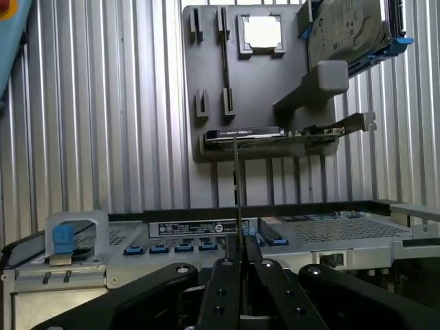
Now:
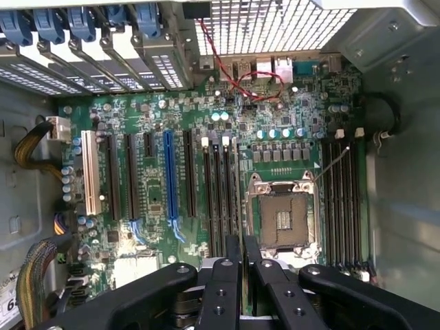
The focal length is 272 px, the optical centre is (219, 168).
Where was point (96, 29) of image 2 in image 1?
hidden
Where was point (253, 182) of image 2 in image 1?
hidden
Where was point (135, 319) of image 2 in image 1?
on the gripper
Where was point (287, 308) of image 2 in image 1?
on the gripper
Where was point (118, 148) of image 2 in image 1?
hidden
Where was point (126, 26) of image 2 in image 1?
hidden
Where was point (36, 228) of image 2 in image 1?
out of view
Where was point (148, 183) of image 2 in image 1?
hidden
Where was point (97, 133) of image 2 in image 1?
hidden
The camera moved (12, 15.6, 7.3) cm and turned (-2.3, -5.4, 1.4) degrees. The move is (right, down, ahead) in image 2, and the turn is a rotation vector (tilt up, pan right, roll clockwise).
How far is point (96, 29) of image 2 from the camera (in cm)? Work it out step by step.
In image 1: hidden, so can't triangulate
Estimated depth ~ 17.3 cm
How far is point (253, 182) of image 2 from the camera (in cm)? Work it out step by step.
In image 1: hidden, so can't triangulate
Estimated depth ~ 28.8 cm
